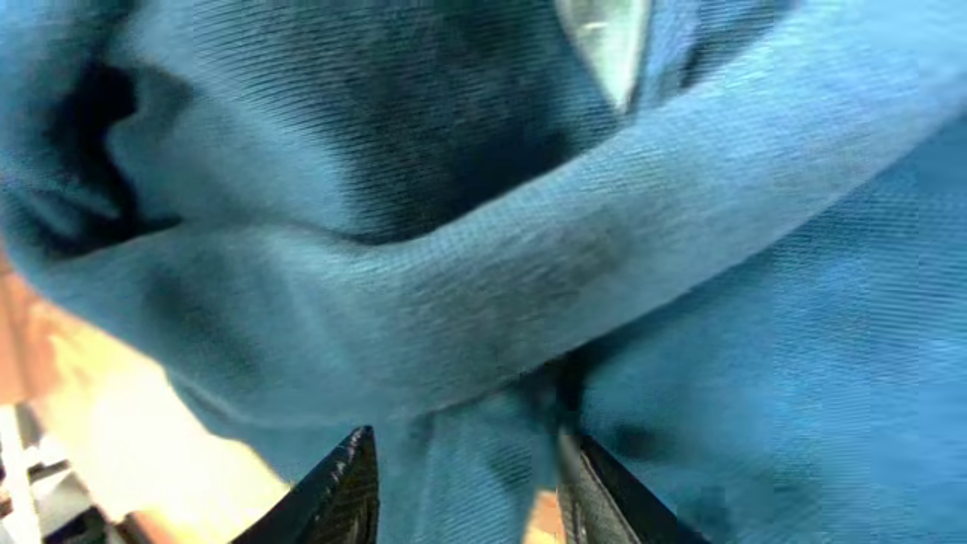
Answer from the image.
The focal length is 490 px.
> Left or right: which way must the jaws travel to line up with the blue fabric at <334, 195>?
Left
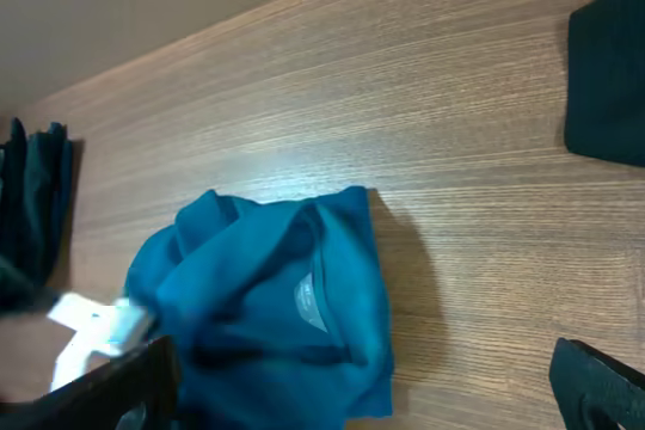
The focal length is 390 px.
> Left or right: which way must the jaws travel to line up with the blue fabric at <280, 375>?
Left
